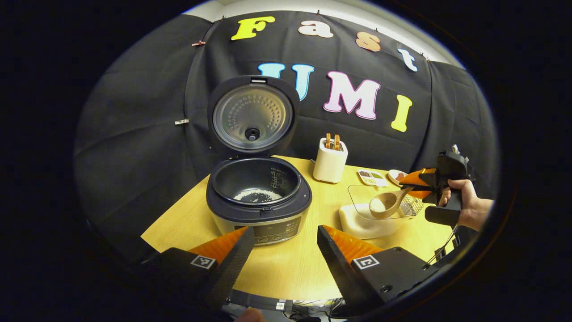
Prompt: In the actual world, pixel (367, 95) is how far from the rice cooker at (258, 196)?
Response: ~0.856 meters

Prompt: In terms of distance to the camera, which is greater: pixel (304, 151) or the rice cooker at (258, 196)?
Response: pixel (304, 151)

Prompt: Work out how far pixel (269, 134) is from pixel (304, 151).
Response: ~0.483 meters

